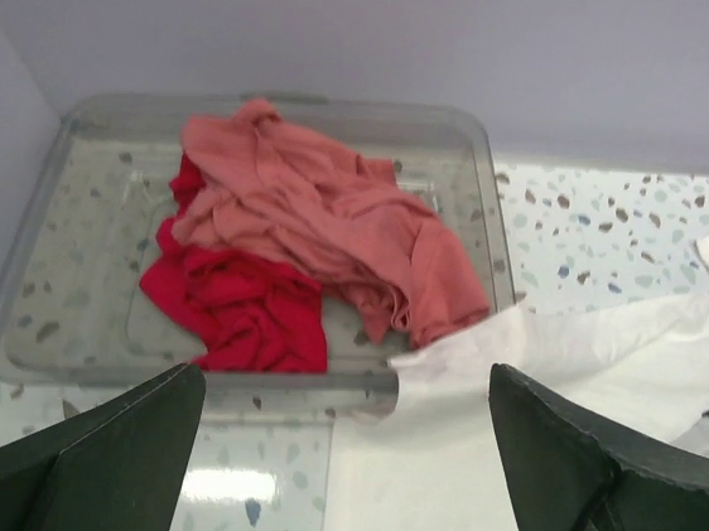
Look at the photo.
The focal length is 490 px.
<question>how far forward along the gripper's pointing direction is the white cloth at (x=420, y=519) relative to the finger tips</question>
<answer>0.052m</answer>
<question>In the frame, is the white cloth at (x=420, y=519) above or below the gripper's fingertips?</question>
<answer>below</answer>
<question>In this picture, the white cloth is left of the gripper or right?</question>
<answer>right</answer>
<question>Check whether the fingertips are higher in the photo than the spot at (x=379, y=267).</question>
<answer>no</answer>
